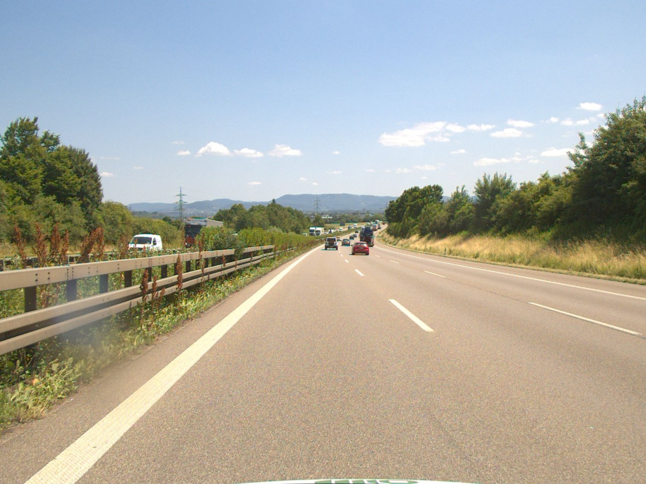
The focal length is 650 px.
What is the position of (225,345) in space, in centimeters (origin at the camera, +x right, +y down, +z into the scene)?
(-142, 144, 954)

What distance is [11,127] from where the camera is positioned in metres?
63.3

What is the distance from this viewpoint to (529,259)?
4758 cm

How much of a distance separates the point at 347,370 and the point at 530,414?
2.51 m

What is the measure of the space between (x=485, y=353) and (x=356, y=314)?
492 cm

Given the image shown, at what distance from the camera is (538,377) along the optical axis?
7.50 m

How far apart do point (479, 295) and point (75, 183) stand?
5805cm

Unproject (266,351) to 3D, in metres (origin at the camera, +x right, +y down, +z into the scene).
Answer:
(-0.79, 1.45, 9.10)

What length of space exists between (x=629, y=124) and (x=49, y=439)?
48565 mm

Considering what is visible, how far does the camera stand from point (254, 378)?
287 inches

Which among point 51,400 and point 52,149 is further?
point 52,149

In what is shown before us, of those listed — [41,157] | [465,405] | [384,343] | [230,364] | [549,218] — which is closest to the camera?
[465,405]

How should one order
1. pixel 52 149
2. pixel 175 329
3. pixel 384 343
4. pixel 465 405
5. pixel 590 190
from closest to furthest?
pixel 465 405 → pixel 384 343 → pixel 175 329 → pixel 590 190 → pixel 52 149

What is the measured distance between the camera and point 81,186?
7317 centimetres

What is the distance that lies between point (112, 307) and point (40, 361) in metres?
1.85

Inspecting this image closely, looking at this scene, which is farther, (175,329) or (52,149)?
(52,149)

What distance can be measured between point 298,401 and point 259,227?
92.4 ft

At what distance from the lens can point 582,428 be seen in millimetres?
5459

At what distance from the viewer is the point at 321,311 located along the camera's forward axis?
1414cm

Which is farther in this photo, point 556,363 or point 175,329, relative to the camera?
point 175,329

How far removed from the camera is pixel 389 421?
5667 mm

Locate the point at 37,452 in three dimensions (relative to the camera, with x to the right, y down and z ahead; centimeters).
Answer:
(-205, 144, 472)

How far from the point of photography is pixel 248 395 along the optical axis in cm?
651
